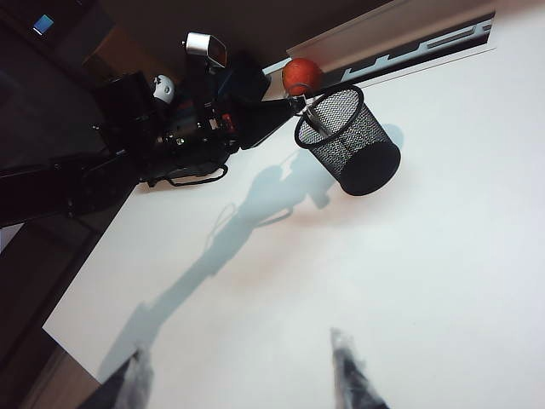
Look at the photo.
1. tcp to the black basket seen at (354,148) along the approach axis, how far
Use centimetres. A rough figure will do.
34
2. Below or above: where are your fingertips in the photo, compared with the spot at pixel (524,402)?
above
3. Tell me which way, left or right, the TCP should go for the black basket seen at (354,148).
right
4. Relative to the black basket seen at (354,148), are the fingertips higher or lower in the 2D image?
lower
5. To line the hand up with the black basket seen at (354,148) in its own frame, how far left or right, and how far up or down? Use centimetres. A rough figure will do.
9 to the right / 9 down
